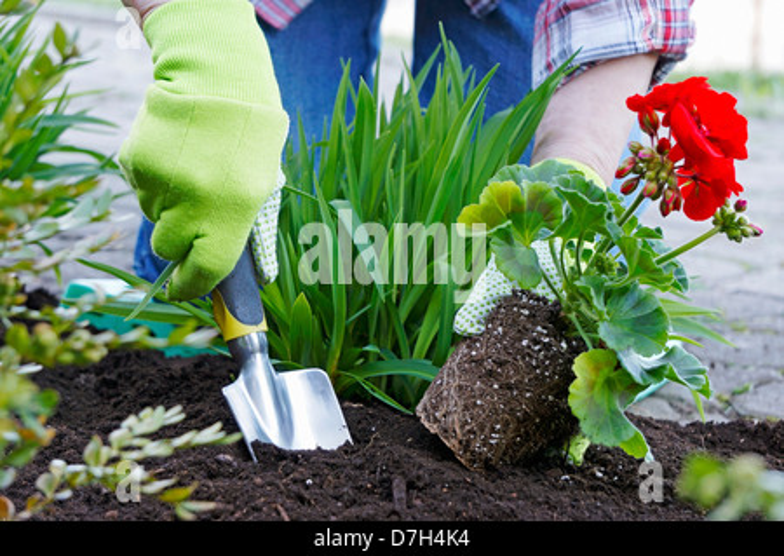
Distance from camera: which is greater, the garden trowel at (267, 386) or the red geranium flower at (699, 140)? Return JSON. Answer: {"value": "garden trowel"}
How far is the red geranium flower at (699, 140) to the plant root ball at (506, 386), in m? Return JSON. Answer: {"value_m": 0.207}
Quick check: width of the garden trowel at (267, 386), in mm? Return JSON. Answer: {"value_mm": 72}
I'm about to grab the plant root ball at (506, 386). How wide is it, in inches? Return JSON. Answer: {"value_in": 3.9}
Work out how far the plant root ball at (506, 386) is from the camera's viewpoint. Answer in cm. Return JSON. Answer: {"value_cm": 85.5}
